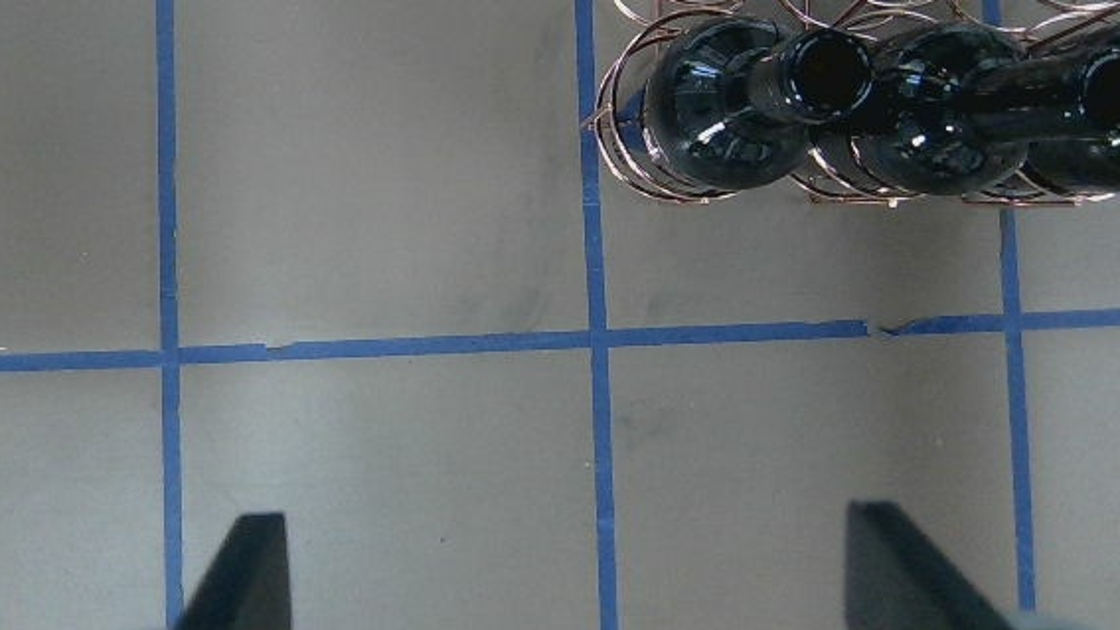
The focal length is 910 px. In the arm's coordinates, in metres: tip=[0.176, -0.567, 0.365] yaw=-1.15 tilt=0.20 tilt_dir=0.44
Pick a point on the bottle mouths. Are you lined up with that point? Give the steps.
Bottle mouths: at (828, 76)
Going straight down, the gripper lands at: (520, 356)
Error right in the picture ≈ 0.090 m
Error up in the picture ≈ 0.102 m
Picture right, in the arm's axes = (cos(yaw), sin(yaw)) = (cos(-1.15), sin(-1.15)) = (0.408, -0.913)
Picture up, in the arm's axes = (-sin(yaw), cos(yaw)) = (0.913, 0.408)
Move = error right × picture right + error up × picture up = 0.090 × (0.408, -0.913) + 0.102 × (0.913, 0.408) = (0.130, -0.041) m
Goal = tip + move = (0.176, -0.567) + (0.130, -0.041) = (0.306, -0.608) m
Length of the move = √(0.130² + (-0.041)²) = 0.136 m
Lined up (within 0.02 m)? 0.136 ≥ 0.02, so no
